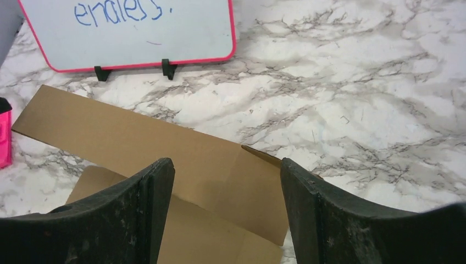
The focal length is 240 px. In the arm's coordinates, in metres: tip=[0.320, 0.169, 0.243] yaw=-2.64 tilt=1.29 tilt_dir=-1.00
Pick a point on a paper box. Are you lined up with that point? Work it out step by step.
Paper box: at (227, 175)
Going straight down, the gripper lands at: (240, 179)
Offset right in the picture ≈ -0.010 m
Offset up in the picture ≈ 0.003 m
Picture right, in the arm's axes = (cos(yaw), sin(yaw)) = (cos(-2.64), sin(-2.64)) = (-0.877, -0.481)
Picture up, in the arm's axes = (-sin(yaw), cos(yaw)) = (0.481, -0.877)
Move = offset right × picture right + offset up × picture up = -0.010 × (-0.877, -0.481) + 0.003 × (0.481, -0.877) = (0.010, 0.002) m
Goal = tip + move = (0.320, 0.169) + (0.010, 0.002) = (0.330, 0.171) m
Distance to move = √(0.010² + 0.002²) = 0.010 m
Lined up (within 0.02 m)? 0.010 < 0.02, so yes
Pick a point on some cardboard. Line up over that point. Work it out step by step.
Cardboard: at (207, 241)
Going straight down, the gripper lands at: (240, 179)
Offset right in the picture ≈ -0.087 m
Offset up in the picture ≈ -0.048 m
Picture right, in the arm's axes = (cos(yaw), sin(yaw)) = (cos(-2.64), sin(-2.64)) = (-0.877, -0.481)
Picture up, in the arm's axes = (-sin(yaw), cos(yaw)) = (0.481, -0.877)
Move = offset right × picture right + offset up × picture up = -0.087 × (-0.877, -0.481) + (-0.048) × (0.481, -0.877) = (0.053, 0.084) m
Goal = tip + move = (0.320, 0.169) + (0.053, 0.084) = (0.373, 0.253) m
Distance to move = √(0.053² + 0.084²) = 0.099 m
Lined up to begin with (within 0.02 m)? 0.099 ≥ 0.02, so no
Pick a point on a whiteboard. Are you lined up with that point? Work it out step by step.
Whiteboard: at (110, 34)
Going straight down, the gripper lands at: (240, 179)
Offset right in the picture ≈ -0.264 m
Offset up in the picture ≈ 0.308 m
Picture right, in the arm's axes = (cos(yaw), sin(yaw)) = (cos(-2.64), sin(-2.64)) = (-0.877, -0.481)
Picture up, in the arm's axes = (-sin(yaw), cos(yaw)) = (0.481, -0.877)
Move = offset right × picture right + offset up × picture up = -0.264 × (-0.877, -0.481) + 0.308 × (0.481, -0.877) = (0.380, -0.143) m
Goal = tip + move = (0.320, 0.169) + (0.380, -0.143) = (0.700, 0.026) m
Distance to move = √(0.380² + (-0.143)²) = 0.406 m
Lined up (within 0.02 m)? 0.406 ≥ 0.02, so no
